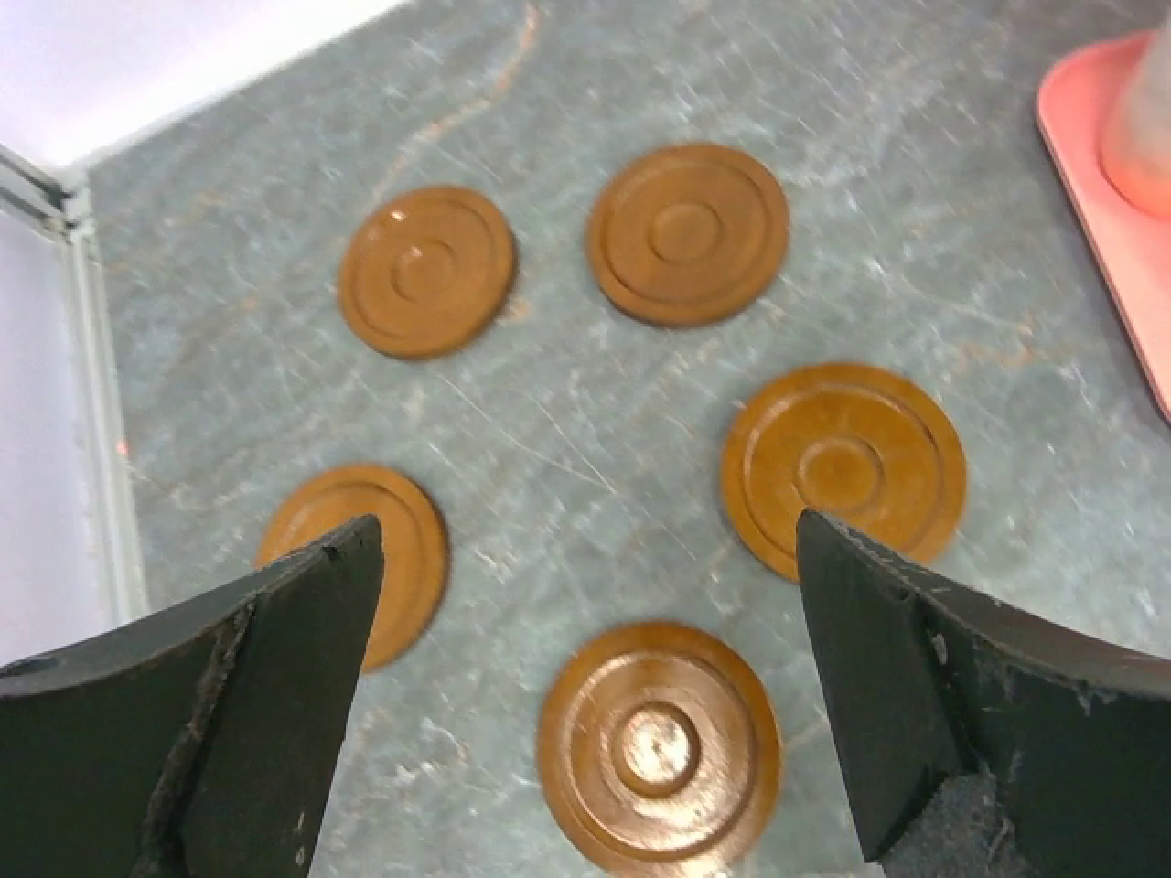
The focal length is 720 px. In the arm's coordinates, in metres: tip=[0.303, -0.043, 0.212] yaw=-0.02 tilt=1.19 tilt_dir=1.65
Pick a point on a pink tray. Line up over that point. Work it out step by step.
Pink tray: at (1084, 83)
Going straight down, the gripper lands at: (695, 613)
Error right in the image ≈ 0.212 m
Error up in the image ≈ 0.257 m
Image right, in the arm's axes = (cos(yaw), sin(yaw)) = (cos(-0.02), sin(-0.02)) = (1.000, -0.020)
Image up, in the arm's axes = (-sin(yaw), cos(yaw)) = (0.020, 1.000)
Move = error right × image right + error up × image up = 0.212 × (1.000, -0.020) + 0.257 × (0.020, 1.000) = (0.217, 0.253) m
New position = tip + move = (0.303, -0.043) + (0.217, 0.253) = (0.520, 0.210) m
Distance to move = √(0.217² + 0.253²) = 0.333 m
Lined up before moving (within 0.02 m)? 0.333 ≥ 0.02, so no
